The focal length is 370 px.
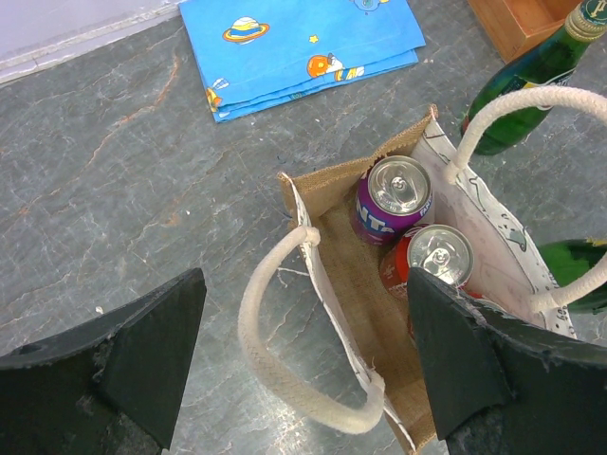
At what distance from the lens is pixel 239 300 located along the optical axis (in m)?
0.405

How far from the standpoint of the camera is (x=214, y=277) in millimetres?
412

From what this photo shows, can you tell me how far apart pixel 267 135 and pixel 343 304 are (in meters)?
0.220

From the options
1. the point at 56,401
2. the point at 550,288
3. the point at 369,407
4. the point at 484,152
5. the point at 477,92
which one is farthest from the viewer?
the point at 477,92

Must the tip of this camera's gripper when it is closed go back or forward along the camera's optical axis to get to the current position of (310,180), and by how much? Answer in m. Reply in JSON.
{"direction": "forward", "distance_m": 0.135}

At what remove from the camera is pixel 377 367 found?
15.06 inches

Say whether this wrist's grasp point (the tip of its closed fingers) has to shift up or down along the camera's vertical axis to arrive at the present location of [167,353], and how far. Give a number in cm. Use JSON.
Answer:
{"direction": "down", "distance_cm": 1.8}

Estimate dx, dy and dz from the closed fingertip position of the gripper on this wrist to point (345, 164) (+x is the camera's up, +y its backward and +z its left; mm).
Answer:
(66, -130, -30)

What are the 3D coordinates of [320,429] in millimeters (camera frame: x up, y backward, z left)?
(-206, -373, -11)

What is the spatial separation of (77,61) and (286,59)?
27.7cm

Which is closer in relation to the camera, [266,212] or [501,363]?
[501,363]

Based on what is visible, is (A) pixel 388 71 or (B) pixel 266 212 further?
(A) pixel 388 71

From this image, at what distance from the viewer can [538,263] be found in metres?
0.258

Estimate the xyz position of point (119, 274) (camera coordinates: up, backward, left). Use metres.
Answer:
(-0.054, -0.415, 0.213)

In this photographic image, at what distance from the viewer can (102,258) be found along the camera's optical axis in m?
0.419

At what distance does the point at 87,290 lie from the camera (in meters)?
0.411

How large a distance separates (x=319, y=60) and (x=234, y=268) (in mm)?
277

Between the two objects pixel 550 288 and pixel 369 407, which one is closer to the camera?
pixel 369 407

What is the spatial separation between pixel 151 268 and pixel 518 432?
408 millimetres

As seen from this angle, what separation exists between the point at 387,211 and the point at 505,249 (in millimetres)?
96

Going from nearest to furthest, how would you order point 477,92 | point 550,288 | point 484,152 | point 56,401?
point 56,401
point 550,288
point 484,152
point 477,92

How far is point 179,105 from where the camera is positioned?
463 millimetres

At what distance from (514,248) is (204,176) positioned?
0.332 meters

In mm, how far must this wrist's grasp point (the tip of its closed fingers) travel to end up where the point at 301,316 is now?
263

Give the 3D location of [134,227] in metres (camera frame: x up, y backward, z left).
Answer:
(-0.001, -0.427, 0.203)

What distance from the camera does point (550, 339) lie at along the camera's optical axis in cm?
7.8

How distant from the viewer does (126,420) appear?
0.280 feet
